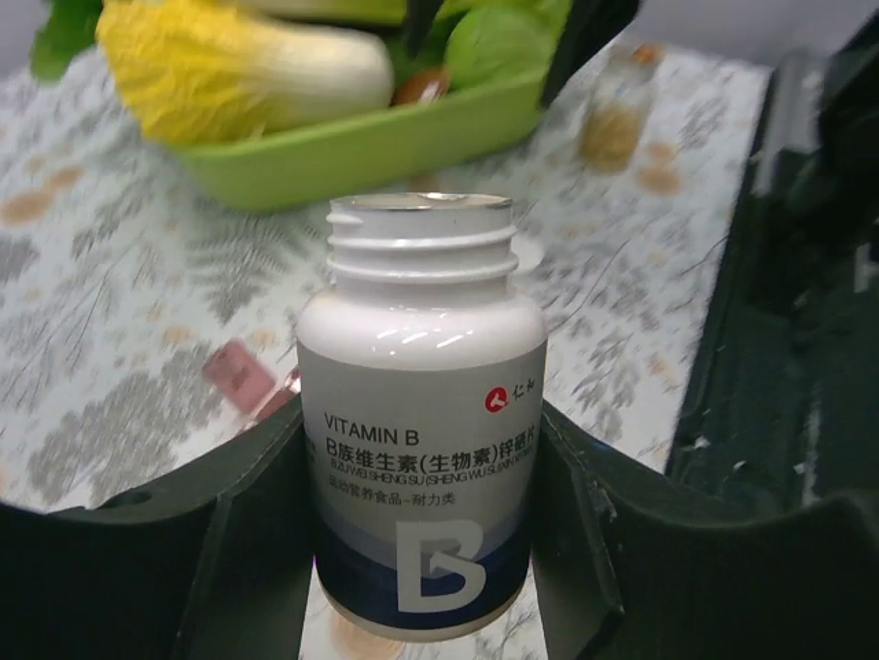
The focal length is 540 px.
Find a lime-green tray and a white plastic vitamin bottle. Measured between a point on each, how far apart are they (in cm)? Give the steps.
Lime-green tray: pixel (334, 158), depth ≈ 39.2 cm
White plastic vitamin bottle: pixel (422, 349), depth ≈ 8.7 cm
Offset in the image plane ≈ 14.7 cm
Depth offset = 39.2 − 8.7 = 30.5 cm
Total distance = √(offset in the image plane² + depth offset²) = √(14.7² + 30.5²) = 33.9 cm
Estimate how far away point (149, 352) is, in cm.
35.8
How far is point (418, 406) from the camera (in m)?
0.089
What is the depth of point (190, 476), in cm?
8.6
